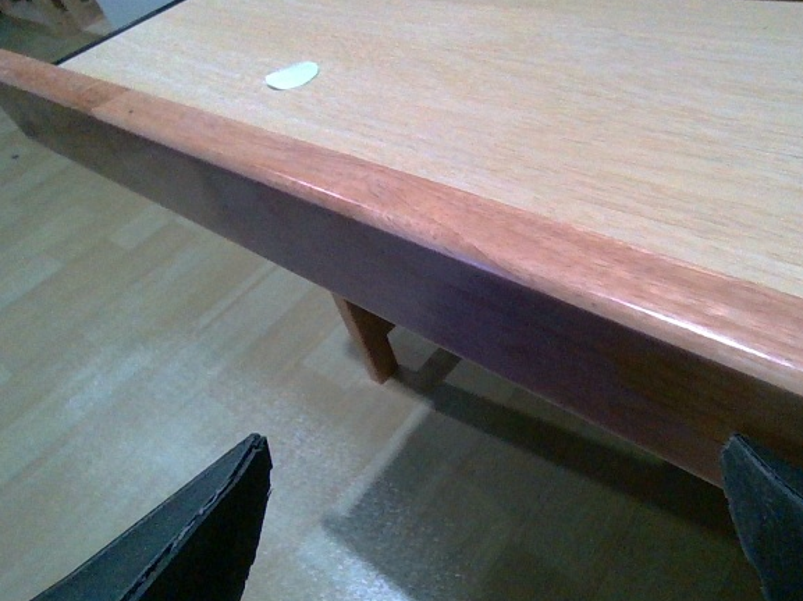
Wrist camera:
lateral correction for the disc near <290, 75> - Left
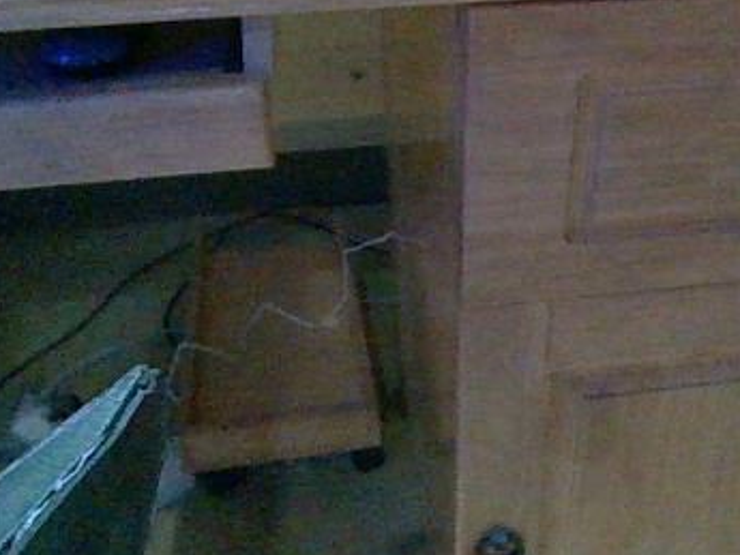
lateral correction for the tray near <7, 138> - Left
